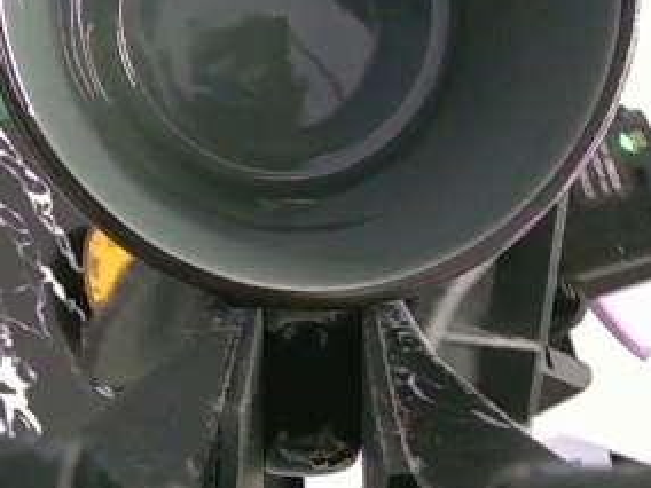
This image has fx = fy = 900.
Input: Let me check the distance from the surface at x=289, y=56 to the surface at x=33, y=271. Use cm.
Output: 55.2 centimetres
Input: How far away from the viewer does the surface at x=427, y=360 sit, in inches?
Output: 4.1 inches
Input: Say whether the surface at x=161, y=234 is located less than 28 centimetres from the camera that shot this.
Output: Yes
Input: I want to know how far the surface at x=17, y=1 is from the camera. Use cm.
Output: 11.9 centimetres
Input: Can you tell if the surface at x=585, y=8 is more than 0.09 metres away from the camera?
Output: Yes
